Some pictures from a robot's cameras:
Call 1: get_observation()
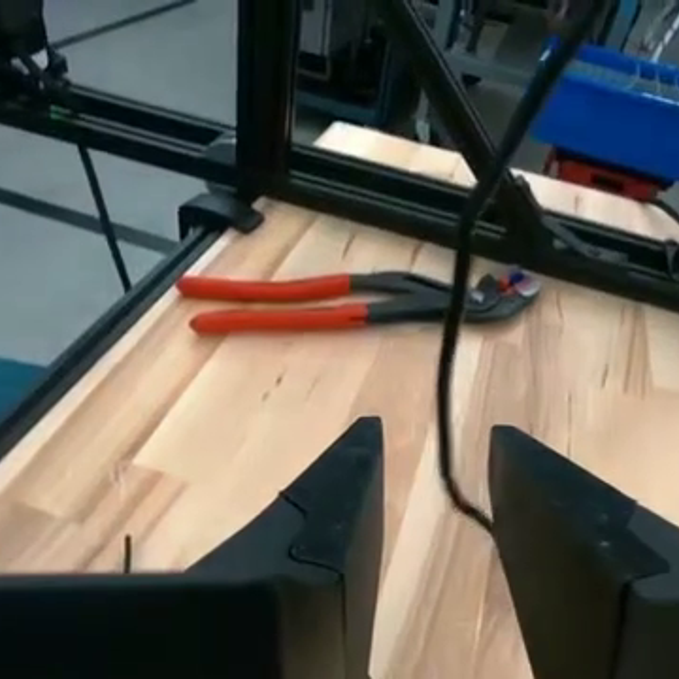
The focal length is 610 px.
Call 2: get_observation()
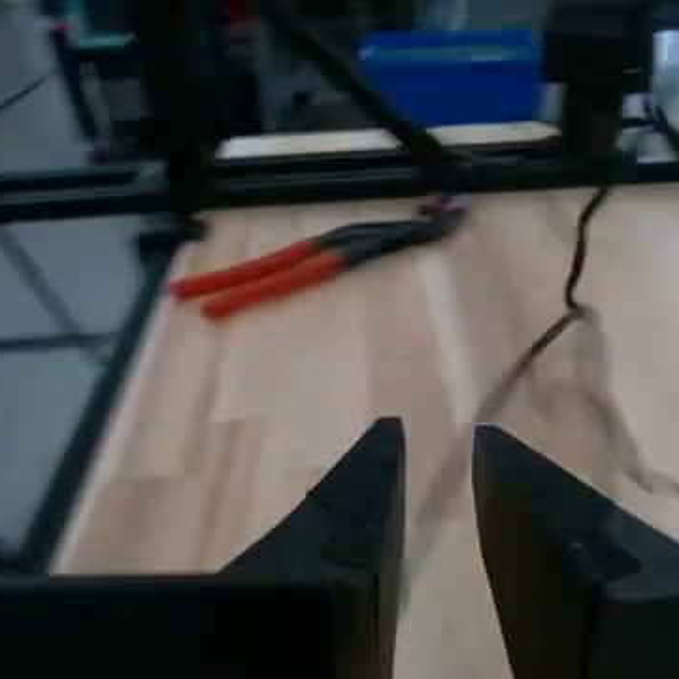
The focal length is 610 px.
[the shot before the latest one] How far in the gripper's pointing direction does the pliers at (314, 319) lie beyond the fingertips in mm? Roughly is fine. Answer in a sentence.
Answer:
For the fingertips to be even with the pliers at (314, 319), the arm must advance 261 mm.
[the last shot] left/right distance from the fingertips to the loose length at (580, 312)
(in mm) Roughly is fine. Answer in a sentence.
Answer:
Relative to the jaws, the side-to-side position of the loose length at (580, 312) is 116 mm to the right.
